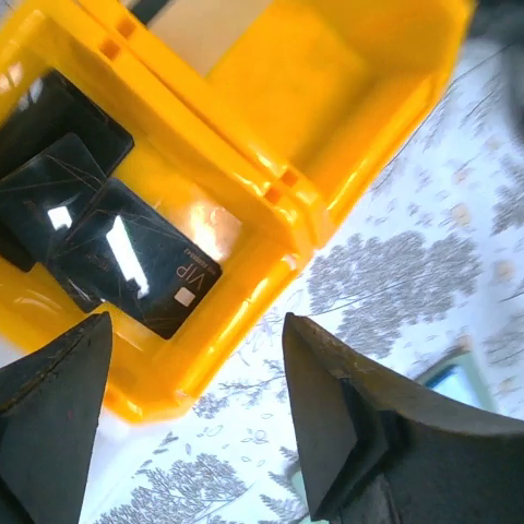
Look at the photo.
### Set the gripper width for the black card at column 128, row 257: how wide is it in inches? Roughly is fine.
2 inches

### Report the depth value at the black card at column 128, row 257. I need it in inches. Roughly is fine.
10 inches

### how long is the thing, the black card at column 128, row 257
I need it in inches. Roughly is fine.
3 inches

